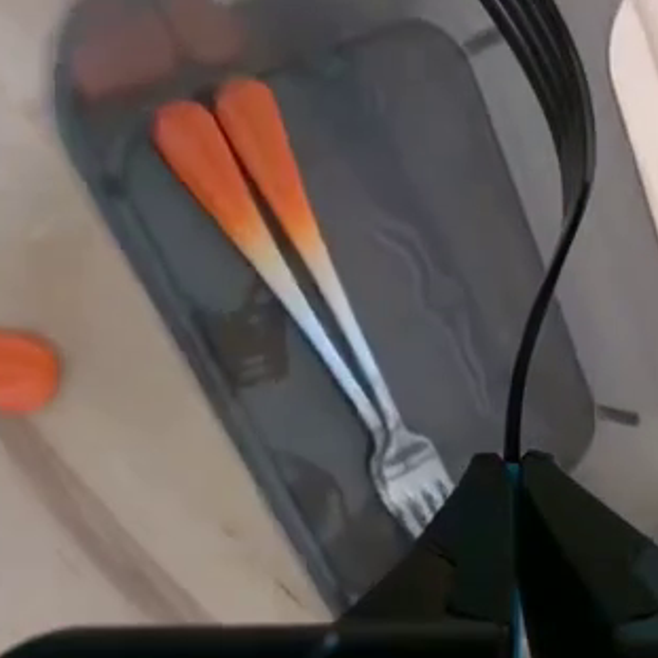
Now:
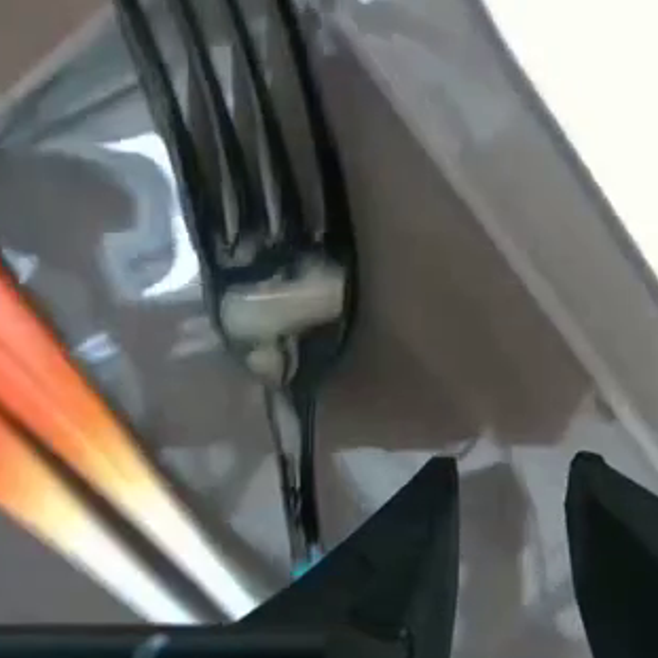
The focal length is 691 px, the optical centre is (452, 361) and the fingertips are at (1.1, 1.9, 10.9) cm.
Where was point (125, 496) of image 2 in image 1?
[309, 258]
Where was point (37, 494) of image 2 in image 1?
[262, 246]
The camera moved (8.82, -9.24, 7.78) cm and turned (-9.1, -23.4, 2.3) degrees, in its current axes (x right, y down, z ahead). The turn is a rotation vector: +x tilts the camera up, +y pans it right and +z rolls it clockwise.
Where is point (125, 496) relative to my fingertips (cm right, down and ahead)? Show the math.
In image 1: (309, 258)
Lens distortion: small
Without the rotation = (309, 258) rotated by (9.1, 23.4, -2.3) degrees = (589, 141)
Disparity in x = 589 − 125 = 464 px
Pixels from centre = 589 − 452 = 137 px
Depth = (focal length × move right − pixels from centre × move ahead) / disparity = (691 × 8.82 − 137 × 7.78) / 464 = (6094.62 − 1065.86) / 464 = 5028.76 / 464 = 10.8 cm
Right of the camera = (x − centre x) × depth / focal length = (125 − 452) × 10.8 / 691 = -5.1 cm
Down from the camera = (y − centre y) × depth / focal length = (496 − 361) × 10.8 / 691 = 2.1 cm
From the fingertips = (right, down, depth) − fingertips = (-5.1, 2.1, 10.8) − (1.1, 1.9, 10.9) = (-6.2, 0.2, -0.1) cm
Between the fingers? no
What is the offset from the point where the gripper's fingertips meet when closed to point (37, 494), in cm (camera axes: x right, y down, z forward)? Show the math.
In image 1: (262, 246)
Lens distortion: small
Without the rotation = (262, 246) rotated by (9.1, 23.4, -2.3) degrees = (541, 135)
Disparity in x = 541 − 37 = 504 px
Pixels from centre = 541 − 452 = 89 px
Depth = (focal length × move right − pixels from centre × move ahead) / disparity = (691 × 8.82 − 89 × 7.78) / 504 = (6094.62 − 692.42) / 504 = 5402.2 / 504 = 10.7 cm
Right of the camera = (x − centre x) × depth / focal length = (37 − 452) × 10.7 / 691 = -6.4 cm
Down from the camera = (y − centre y) × depth / focal length = (494 − 361) × 10.7 / 691 = 2.1 cm
From the fingertips = (right, down, depth) − fingertips = (-6.4, 2.1, 10.7) − (1.1, 1.9, 10.9) = (-7.5, 0.2, -0.2) cm
Between the fingers? no
